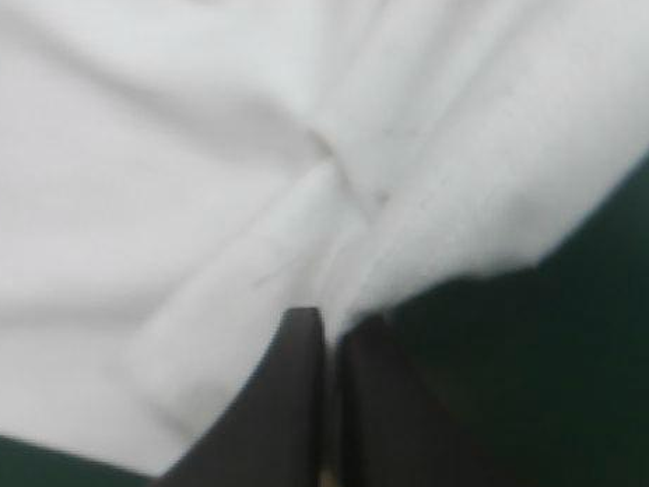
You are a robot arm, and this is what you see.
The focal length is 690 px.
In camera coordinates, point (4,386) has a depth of 16.9 cm.
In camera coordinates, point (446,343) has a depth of 13.8 cm.
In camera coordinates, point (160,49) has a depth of 13.5 cm.
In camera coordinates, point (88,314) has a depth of 15.5 cm.
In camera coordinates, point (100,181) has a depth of 14.8 cm.
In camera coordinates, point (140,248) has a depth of 14.8 cm.
